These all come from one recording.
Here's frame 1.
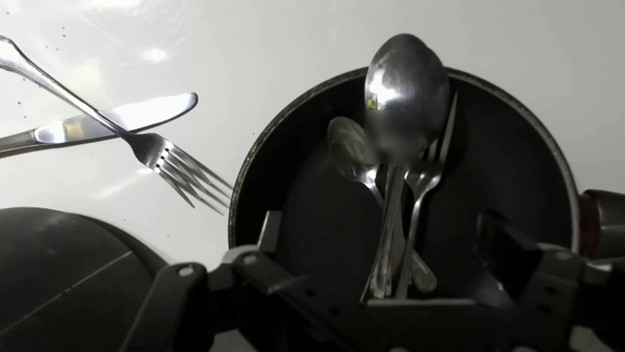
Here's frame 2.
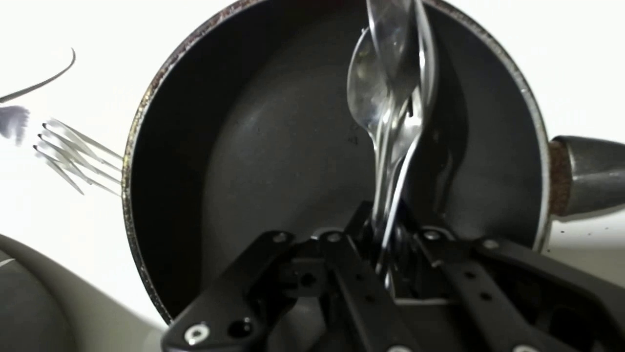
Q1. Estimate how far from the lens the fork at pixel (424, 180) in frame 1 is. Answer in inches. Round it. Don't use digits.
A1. Nine inches

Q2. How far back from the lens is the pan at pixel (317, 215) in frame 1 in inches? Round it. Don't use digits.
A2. Ten inches

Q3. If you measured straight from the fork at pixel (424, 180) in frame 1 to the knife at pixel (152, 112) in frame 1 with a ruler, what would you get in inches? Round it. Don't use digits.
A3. Seven inches

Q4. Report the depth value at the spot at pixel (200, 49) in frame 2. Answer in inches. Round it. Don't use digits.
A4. Six inches

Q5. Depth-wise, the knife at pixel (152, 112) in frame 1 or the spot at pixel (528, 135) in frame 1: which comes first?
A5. The spot at pixel (528, 135) in frame 1

